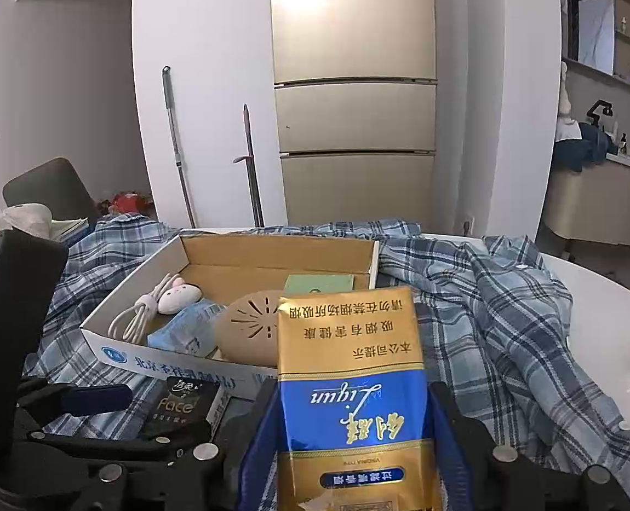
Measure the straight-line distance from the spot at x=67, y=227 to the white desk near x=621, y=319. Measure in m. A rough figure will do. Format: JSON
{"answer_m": 0.88}

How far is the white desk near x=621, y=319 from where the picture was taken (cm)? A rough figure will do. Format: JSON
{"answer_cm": 25}

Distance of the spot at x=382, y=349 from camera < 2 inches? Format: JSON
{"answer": false}

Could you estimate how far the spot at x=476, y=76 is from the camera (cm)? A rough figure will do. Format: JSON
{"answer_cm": 120}

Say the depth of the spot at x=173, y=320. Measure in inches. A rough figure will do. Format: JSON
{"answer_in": 10}

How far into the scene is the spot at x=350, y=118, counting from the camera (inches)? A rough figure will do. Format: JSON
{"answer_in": 41}

